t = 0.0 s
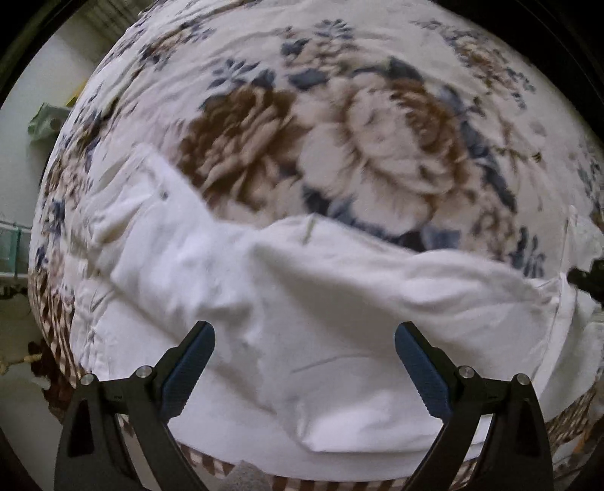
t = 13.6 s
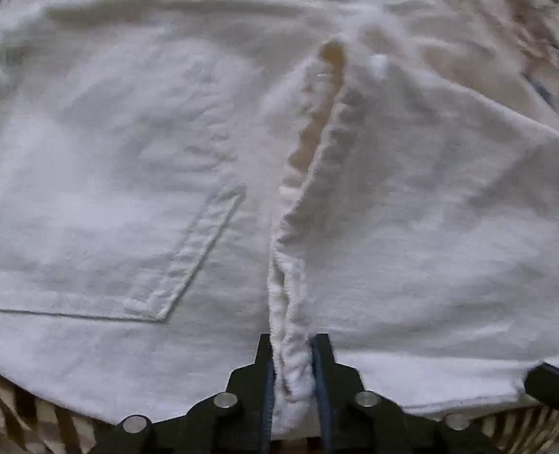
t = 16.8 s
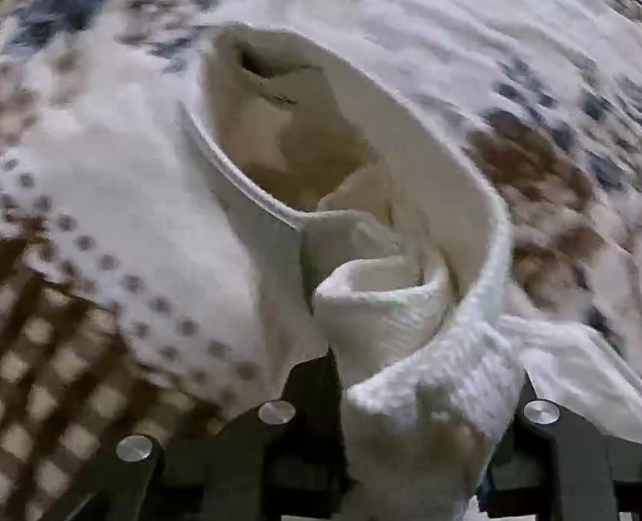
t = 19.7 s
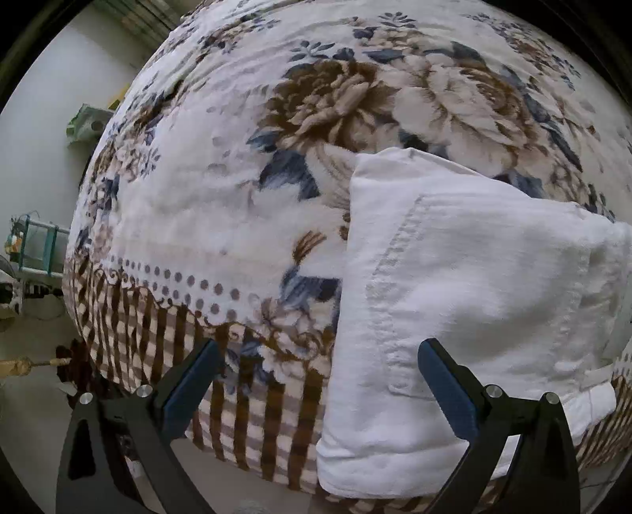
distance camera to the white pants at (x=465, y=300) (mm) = 119
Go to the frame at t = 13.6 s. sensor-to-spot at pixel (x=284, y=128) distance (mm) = 121
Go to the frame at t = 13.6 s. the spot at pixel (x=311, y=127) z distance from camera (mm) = 118
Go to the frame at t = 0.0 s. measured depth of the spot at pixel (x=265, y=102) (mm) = 204
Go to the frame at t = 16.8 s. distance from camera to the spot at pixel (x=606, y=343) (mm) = 303
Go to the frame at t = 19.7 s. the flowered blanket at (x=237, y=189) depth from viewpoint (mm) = 218
